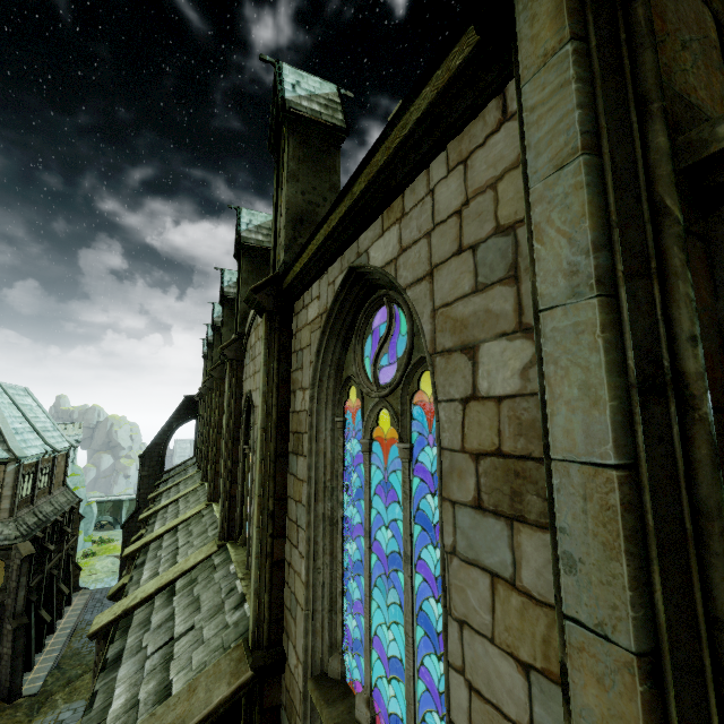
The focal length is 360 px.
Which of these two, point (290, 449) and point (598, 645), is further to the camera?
point (290, 449)

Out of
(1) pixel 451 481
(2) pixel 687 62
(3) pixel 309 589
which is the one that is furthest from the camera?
(3) pixel 309 589

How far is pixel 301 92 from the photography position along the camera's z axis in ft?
24.6

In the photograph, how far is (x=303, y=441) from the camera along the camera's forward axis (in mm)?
5793

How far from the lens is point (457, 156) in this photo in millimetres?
2789

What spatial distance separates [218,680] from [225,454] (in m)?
6.67

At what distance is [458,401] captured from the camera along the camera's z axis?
2.59 meters

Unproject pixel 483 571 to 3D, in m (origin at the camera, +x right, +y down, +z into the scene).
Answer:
(0.77, 1.33, 2.29)

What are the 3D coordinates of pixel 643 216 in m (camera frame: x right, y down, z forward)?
(0.99, -0.51, 1.28)

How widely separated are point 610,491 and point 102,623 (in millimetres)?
12965

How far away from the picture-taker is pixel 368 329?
496 centimetres

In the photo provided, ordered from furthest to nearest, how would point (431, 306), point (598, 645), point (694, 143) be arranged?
point (431, 306) > point (694, 143) > point (598, 645)

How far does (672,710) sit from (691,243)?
60.9 inches

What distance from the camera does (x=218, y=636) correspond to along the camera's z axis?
6.91 metres

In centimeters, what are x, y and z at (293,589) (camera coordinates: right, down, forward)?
(-109, 363, 577)

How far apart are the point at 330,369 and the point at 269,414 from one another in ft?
5.68

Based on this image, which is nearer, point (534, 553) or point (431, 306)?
point (534, 553)

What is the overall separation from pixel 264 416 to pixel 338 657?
3.73 metres

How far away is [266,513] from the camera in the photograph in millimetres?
6234

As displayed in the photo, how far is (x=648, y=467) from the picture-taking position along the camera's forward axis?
3.86 feet

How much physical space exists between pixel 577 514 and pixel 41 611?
4098 cm

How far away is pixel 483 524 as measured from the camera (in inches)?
90.7

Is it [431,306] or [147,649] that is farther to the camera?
[147,649]
